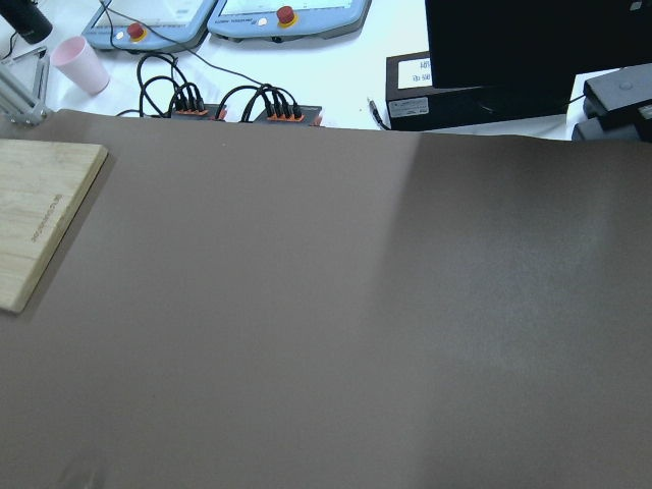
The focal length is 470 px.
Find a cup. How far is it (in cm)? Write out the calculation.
Location: (73, 56)
Edge pixels: (69, 78), (95, 52)
Size in the image = sqrt((95 - 69)^2 + (78 - 52)^2) = 37 px
Physical size: about 6.7 cm
Distance from the camera = focal length * physical size / size in the image = 470 * 6.7 / 37 = 85.1 cm
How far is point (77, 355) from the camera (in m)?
0.514
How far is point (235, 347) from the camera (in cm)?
46.8
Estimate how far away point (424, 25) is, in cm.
74.9
